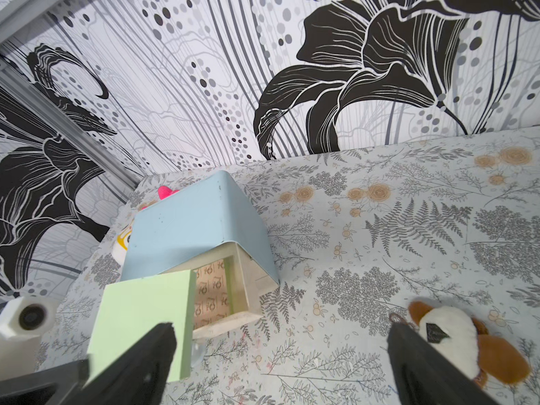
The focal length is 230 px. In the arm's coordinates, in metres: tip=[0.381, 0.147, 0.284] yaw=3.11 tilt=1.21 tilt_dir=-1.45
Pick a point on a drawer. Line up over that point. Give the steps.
Drawer: pixel (190, 220)
Spot straight below the gripper: (357, 392)
Offset right in the image ~ -0.170 m
Offset up in the image ~ 0.167 m
Image right, in the arm's axes = (cos(yaw), sin(yaw)) = (cos(3.11), sin(3.11)) = (-1.000, 0.032)
Image up, in the arm's axes = (-sin(yaw), cos(yaw)) = (-0.032, -1.000)
Move = offset right * image right + offset up * image up = -0.170 * (-1.000, 0.032) + 0.167 * (-0.032, -1.000) = (0.165, -0.172) m
Target = tip + move = (0.381, 0.147) + (0.165, -0.172) = (0.546, -0.025) m
Length of the move = sqrt(0.165**2 + (-0.172)**2) = 0.238 m
Lined up already (within 0.02 m)? 0.238 >= 0.02, so no
